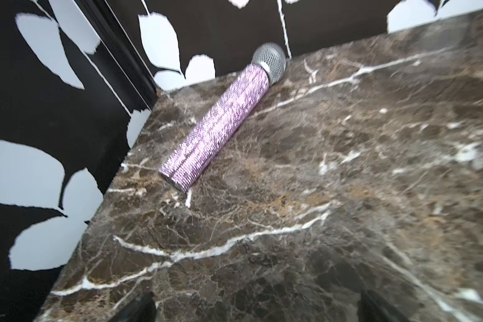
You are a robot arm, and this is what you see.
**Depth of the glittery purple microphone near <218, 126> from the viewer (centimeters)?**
Estimated at 24 centimeters.

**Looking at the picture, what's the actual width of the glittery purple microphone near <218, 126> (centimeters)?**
4 centimeters, roughly.

